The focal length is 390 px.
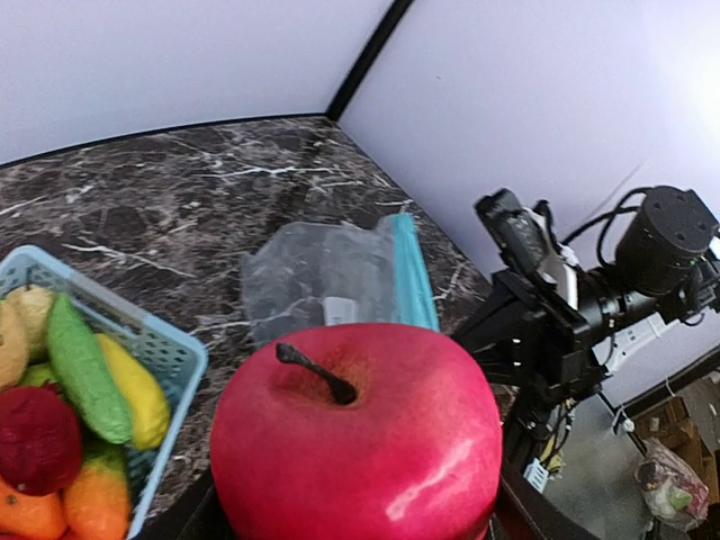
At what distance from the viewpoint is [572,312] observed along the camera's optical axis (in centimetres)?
22.2

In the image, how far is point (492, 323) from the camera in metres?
0.25

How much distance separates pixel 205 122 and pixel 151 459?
0.60 meters

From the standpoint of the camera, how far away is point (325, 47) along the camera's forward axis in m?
0.72

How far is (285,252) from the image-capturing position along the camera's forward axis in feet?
1.76

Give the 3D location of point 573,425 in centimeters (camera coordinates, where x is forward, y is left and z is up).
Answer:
(61.6, -42.8, -29.6)

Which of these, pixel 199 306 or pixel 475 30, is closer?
pixel 199 306

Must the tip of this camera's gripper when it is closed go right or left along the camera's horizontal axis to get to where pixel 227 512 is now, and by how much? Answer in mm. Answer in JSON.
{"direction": "left", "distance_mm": 28}

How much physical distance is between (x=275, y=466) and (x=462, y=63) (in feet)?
2.75

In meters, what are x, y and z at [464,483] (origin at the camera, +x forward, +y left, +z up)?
(0.063, -0.021, -0.040)

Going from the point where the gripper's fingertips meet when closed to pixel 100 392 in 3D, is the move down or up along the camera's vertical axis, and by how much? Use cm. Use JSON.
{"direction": "down", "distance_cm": 3.3}

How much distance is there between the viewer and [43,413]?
17.8 cm

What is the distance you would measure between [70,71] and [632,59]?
35.82 inches

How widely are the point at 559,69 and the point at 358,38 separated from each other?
0.44 m

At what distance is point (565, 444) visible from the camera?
569mm

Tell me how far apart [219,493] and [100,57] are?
571 millimetres

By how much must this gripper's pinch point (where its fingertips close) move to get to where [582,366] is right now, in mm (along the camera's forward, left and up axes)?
(131, -154, -10)

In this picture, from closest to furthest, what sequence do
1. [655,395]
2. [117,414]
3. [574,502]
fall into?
[117,414] → [574,502] → [655,395]

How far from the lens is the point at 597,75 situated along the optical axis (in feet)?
1.81

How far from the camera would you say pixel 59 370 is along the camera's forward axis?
0.23m

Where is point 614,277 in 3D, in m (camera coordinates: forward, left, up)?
(0.246, -0.201, -0.004)

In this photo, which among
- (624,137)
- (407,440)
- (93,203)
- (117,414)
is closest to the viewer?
(407,440)

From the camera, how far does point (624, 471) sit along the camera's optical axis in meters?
0.61

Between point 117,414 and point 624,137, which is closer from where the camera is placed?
point 117,414

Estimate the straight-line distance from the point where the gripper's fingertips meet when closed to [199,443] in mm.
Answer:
298

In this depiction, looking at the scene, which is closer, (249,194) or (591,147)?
(249,194)

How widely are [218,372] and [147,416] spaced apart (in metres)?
0.12
